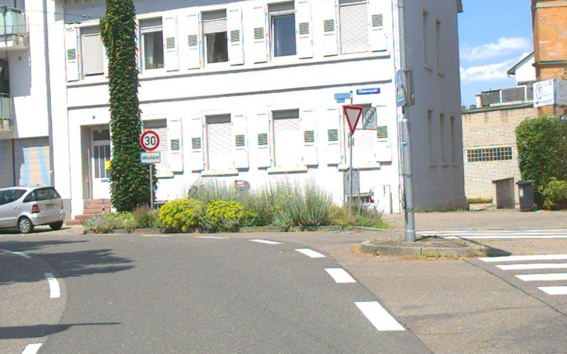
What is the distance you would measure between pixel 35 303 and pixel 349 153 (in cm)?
2008

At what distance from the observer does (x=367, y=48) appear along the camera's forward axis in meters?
29.0

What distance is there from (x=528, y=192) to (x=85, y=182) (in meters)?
16.3

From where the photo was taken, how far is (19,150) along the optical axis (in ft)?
110

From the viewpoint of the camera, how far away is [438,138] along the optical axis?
3384 cm

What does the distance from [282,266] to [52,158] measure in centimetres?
2224

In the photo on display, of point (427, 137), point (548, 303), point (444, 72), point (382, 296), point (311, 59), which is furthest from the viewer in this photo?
point (444, 72)

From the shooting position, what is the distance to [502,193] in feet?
156

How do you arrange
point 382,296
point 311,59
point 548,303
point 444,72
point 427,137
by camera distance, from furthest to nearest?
point 444,72 → point 427,137 → point 311,59 → point 382,296 → point 548,303

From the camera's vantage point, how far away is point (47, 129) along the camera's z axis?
1298 inches

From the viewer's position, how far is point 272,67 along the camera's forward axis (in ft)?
98.0

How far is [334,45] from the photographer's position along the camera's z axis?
2921 cm

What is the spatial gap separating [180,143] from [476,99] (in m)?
33.9

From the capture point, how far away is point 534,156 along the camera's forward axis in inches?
1066

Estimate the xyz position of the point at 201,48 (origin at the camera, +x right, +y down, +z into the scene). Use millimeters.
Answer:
(-2968, -4450, 30838)

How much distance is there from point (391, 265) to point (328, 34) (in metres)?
17.9

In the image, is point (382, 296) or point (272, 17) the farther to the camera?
point (272, 17)

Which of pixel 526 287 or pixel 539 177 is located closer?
pixel 526 287

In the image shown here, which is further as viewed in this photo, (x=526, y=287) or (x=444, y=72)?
(x=444, y=72)

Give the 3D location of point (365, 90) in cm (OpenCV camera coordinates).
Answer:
(277, -278, 2891)

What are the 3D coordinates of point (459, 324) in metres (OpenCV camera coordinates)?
(1.59, 1.28, 7.84)

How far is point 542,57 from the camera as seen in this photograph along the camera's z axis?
101 ft

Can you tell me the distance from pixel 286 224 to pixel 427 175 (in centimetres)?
1097
